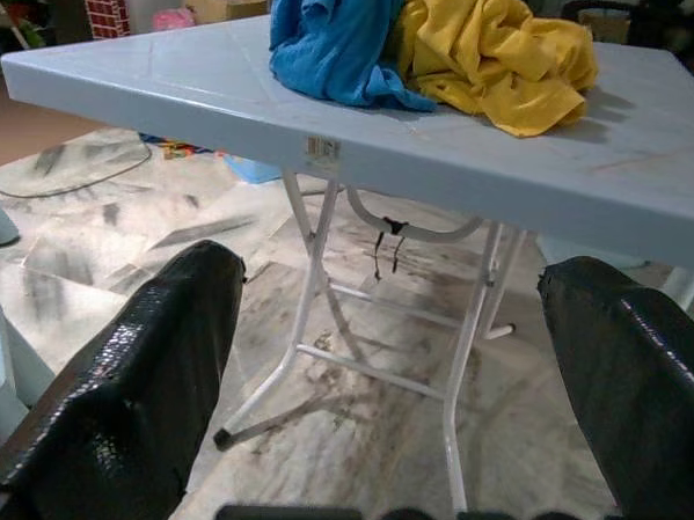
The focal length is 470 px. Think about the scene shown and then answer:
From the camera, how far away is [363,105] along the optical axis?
45.3 centimetres

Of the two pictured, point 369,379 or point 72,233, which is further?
point 72,233

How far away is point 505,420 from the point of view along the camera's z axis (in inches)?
40.14

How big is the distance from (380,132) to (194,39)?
0.385 m

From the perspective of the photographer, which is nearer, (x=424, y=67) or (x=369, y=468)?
(x=424, y=67)

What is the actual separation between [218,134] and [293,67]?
0.105m

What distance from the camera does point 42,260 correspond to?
54.66 inches

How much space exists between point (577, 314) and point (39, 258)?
1.616 m

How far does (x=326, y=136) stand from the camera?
1.294 feet

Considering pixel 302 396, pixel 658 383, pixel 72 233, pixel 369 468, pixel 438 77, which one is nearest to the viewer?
pixel 658 383

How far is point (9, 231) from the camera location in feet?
4.683

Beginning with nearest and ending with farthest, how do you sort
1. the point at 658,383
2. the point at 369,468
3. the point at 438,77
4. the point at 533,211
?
the point at 658,383 → the point at 533,211 → the point at 438,77 → the point at 369,468

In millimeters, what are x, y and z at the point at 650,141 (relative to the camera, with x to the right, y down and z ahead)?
(295, -115, 452)

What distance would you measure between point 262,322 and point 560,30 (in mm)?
951

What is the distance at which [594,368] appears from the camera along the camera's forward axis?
8.0 centimetres

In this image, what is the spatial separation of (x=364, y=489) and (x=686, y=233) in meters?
0.743

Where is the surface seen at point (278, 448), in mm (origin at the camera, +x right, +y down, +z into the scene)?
(-137, 379, 942)

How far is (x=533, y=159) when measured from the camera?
0.389m

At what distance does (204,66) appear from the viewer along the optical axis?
532mm

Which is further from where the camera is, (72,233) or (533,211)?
(72,233)

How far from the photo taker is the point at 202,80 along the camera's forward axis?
0.485m

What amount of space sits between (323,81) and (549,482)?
87.2 cm

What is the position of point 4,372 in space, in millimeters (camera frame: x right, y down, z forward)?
(-516, 169, 711)
